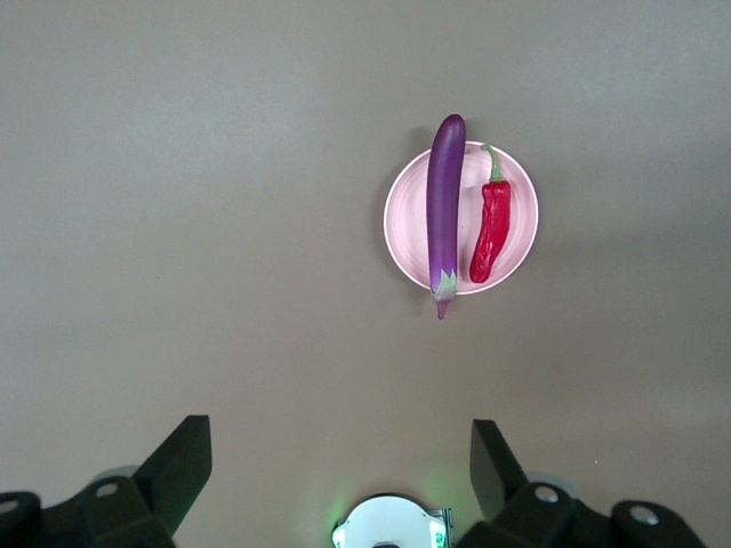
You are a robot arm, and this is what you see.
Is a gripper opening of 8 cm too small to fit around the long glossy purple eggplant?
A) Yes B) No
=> B
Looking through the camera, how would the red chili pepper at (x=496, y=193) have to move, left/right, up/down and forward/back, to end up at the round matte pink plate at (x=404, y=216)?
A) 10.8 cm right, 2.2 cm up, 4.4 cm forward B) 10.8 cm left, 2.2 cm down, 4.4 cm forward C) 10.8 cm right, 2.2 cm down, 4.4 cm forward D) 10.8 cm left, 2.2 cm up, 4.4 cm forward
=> B
